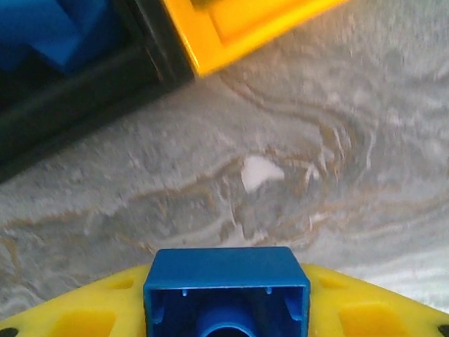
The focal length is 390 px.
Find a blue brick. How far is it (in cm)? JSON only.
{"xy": [227, 310], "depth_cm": 7.7}
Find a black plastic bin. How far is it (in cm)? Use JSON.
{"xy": [29, 118], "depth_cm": 16.8}
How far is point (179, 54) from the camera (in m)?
0.17
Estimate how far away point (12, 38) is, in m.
0.18
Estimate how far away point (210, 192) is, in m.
0.20
